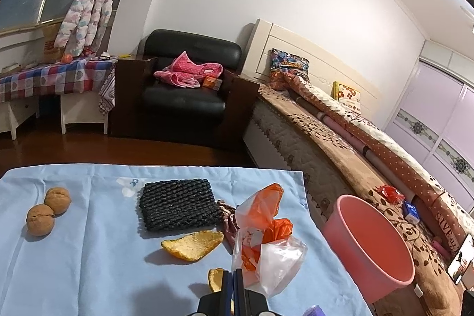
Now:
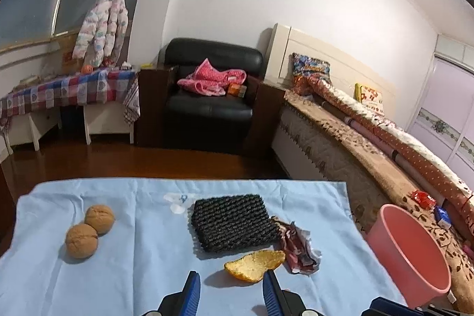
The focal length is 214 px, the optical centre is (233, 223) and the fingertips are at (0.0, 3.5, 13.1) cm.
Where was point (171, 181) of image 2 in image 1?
[126, 166]
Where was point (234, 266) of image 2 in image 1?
[172, 244]
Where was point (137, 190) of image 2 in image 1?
[93, 174]
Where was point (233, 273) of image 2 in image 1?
[170, 251]
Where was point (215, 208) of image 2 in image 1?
[162, 191]
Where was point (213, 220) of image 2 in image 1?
[158, 202]
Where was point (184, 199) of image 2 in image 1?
[134, 183]
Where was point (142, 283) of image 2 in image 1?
[88, 260]
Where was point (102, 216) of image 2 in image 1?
[60, 197]
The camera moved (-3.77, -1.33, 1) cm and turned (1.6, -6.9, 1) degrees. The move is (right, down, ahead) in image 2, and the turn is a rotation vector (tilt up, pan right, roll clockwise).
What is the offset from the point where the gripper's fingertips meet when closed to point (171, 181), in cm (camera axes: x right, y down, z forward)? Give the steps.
Match in image 1: (126, 166)
Lens distortion: too large to triangulate
Depth by eye ≈ 28.5 cm
Right of the camera ≈ -8.6 cm
Down from the camera ≈ -5.9 cm
Offset = (right, down, depth) − fingertips = (-8.6, -5.9, 28.5) − (0.0, 3.5, 13.1) = (-8.6, -9.4, 15.4) cm
Between the fingers? no
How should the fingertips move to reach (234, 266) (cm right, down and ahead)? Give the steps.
Match in image 1: (172, 244)
Lens distortion: small
Without the rotation = (172, 244) rotated by (-1.6, 6.9, -1) degrees = (199, 250)
Parallax in x = 199 − 234 = -35 px
Pixels from centre = 199 − 233 = -34 px
Depth = (focal length × move right − pixels from centre × move ahead) ÷ parallax = (214 × (-3.77) − (-34) × 1) ÷ (-35) = (-806.78 − (-34)) ÷ (-35) = -772.78 ÷ (-35) = 22.1 cm
Right of the camera = (x − centre x) × depth ÷ focal length = (234 − 233) × 22.1 ÷ 214 = 0.1 cm
Down from the camera = (y − centre y) × depth ÷ focal length = (266 − 223) × 22.1 ÷ 214 = 4.4 cm
Offset = (right, down, depth) − fingertips = (0.1, 4.4, 22.1) − (0.0, 3.5, 13.1) = (0.1, 0.9, 9.0) cm
Between the fingers? no
